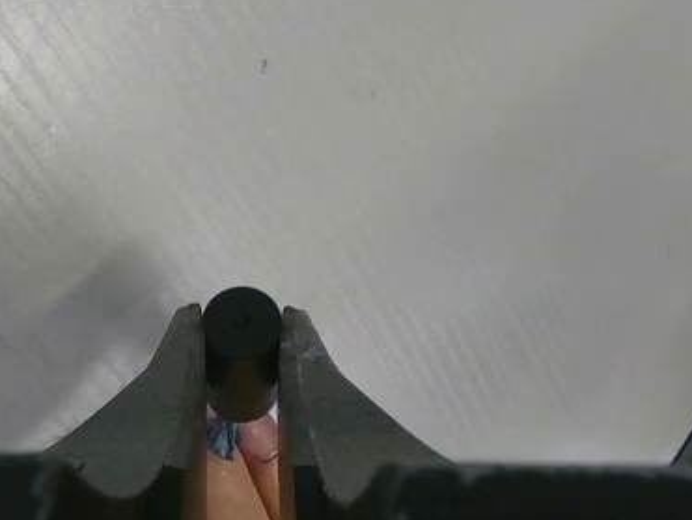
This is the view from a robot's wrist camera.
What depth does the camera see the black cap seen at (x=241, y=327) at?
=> about 0.131 meters
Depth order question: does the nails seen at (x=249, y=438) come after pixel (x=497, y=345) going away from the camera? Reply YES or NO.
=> NO
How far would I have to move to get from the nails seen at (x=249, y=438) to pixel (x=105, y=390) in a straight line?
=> about 0.039 meters
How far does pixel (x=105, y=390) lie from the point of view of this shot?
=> about 0.162 meters
